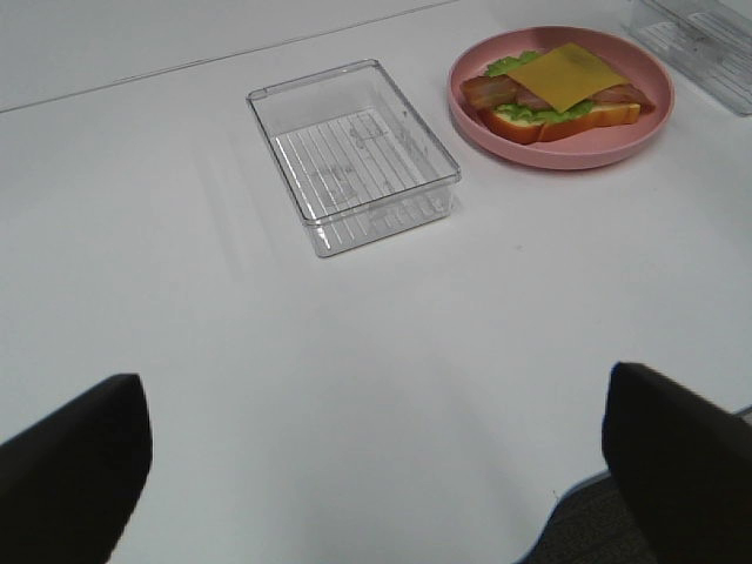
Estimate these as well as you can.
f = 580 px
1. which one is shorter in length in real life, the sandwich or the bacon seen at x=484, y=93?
The bacon.
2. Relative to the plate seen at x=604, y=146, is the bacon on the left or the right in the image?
Left.
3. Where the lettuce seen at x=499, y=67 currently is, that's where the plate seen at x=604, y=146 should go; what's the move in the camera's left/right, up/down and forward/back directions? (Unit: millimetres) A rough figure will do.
86 mm left, then 88 mm up, then 48 mm forward.
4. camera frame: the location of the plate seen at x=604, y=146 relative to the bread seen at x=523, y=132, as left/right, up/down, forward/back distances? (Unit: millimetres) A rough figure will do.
75 mm right, then 13 mm down, then 3 mm forward.
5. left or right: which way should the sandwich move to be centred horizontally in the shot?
Left.
